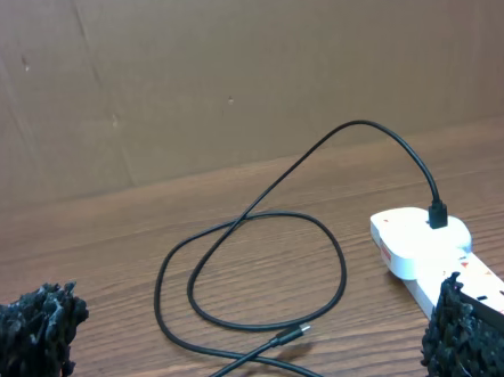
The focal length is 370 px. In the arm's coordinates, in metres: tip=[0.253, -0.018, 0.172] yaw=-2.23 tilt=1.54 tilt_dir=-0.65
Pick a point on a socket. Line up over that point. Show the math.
Socket: at (430, 251)
Going straight down, the gripper lands: below the picture
Gap right in the picture ≈ 0.117 m
Gap up in the picture ≈ 0.166 m
Picture right, in the arm's axes = (cos(yaw), sin(yaw)) = (cos(-2.23), sin(-2.23)) = (-0.612, -0.790)
Picture up, in the arm's axes = (-sin(yaw), cos(yaw)) = (0.790, -0.612)
Move = gap right × picture right + gap up × picture up = 0.117 × (-0.612, -0.790) + 0.166 × (0.790, -0.612) = (0.060, -0.194) m
New position = tip + move = (0.253, -0.018) + (0.060, -0.194) = (0.313, -0.212) m
Length of the move = √(0.060² + (-0.194)²) = 0.203 m
Lined up already (within 0.02 m)? 0.203 ≥ 0.02, so no
